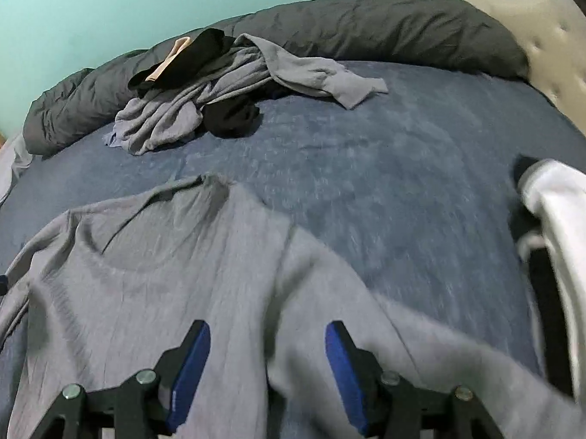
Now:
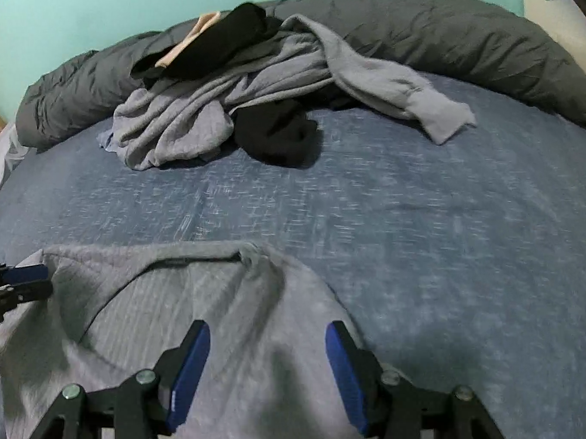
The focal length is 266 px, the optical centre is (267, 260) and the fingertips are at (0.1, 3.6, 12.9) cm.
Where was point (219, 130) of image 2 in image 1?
[193, 119]
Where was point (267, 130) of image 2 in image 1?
[225, 116]
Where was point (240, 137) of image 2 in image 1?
[207, 122]
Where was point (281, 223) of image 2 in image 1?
[230, 168]
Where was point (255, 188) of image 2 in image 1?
[217, 152]
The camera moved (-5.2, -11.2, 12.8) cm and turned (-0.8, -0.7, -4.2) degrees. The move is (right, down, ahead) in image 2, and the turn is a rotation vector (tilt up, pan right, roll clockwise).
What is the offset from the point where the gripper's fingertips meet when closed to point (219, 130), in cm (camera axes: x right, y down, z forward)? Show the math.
Same point in image 1: (193, 119)
Lens distortion: too large to triangulate
Depth by eye ≈ 29.8 cm
Right of the camera ≈ -5.9 cm
Down from the camera ≈ -16.2 cm
Offset = (right, down, depth) - fingertips = (-5.9, -16.2, 29.8) - (0.1, 3.6, 12.9) = (-6.0, -19.8, 16.9) cm
Is that point where the fingertips would close? no
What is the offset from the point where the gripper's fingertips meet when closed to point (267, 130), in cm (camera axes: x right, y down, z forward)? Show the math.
Same point in image 1: (225, 116)
Lens distortion: too large to triangulate
Depth by eye ≈ 29.1 cm
Right of the camera ≈ 0.1 cm
Down from the camera ≈ -15.5 cm
Offset = (right, down, depth) - fingertips = (0.1, -15.5, 29.1) - (0.1, 3.6, 12.9) = (0.0, -19.1, 16.2) cm
Is that point where the fingertips would close? no
